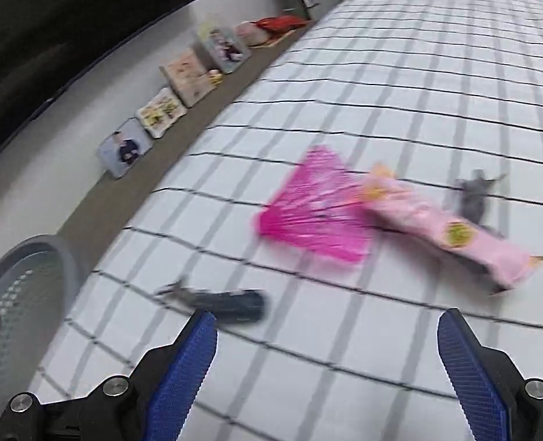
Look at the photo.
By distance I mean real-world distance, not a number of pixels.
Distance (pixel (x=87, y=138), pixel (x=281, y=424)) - 43.0 inches
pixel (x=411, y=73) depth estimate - 12.8 inches
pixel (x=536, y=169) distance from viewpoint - 7.9 inches
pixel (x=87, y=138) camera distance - 39.2 inches
